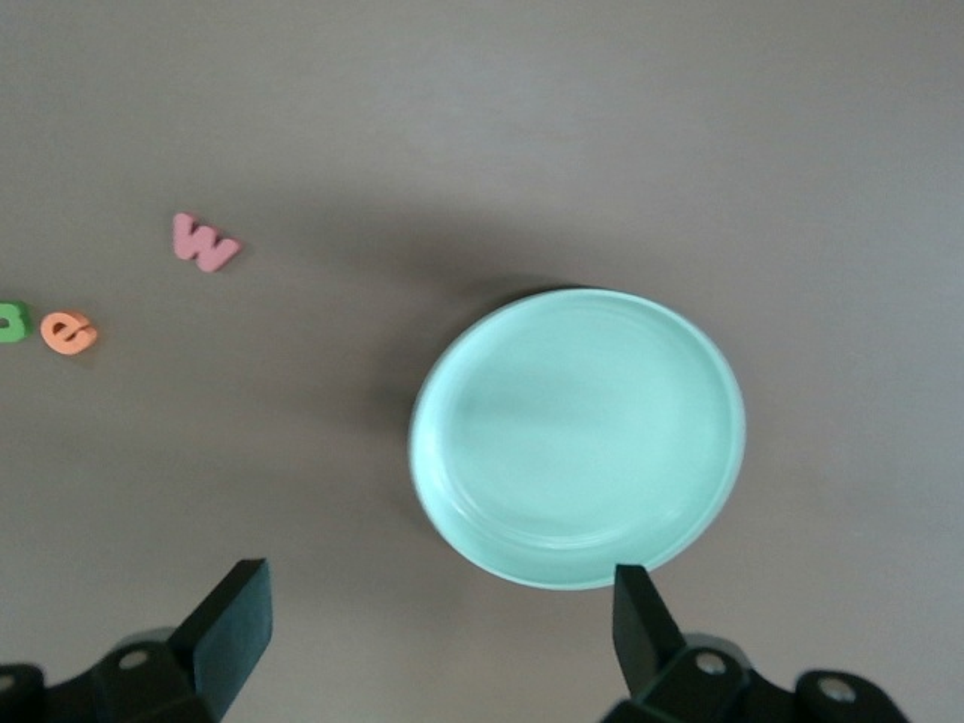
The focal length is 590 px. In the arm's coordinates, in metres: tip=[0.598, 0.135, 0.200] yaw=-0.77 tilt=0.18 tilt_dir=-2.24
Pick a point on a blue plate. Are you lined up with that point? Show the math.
Blue plate: at (577, 437)
Where the gripper would land: (458, 374)
Gap right in the image ~ 0.074 m
Gap up in the image ~ -0.048 m
Image right, in the arm's axes = (cos(yaw), sin(yaw)) = (cos(-0.77), sin(-0.77)) = (0.718, -0.696)
Image up, in the arm's axes = (-sin(yaw), cos(yaw)) = (0.696, 0.718)
Move = gap right * image right + gap up * image up = 0.074 * (0.718, -0.696) + (-0.048) * (0.696, 0.718) = (0.020, -0.086) m
Target = tip + move = (0.598, 0.135) + (0.020, -0.086) = (0.618, 0.049) m
Length of the move = sqrt(0.020**2 + (-0.086)**2) = 0.088 m
Lined up (within 0.02 m)? 0.088 >= 0.02, so no
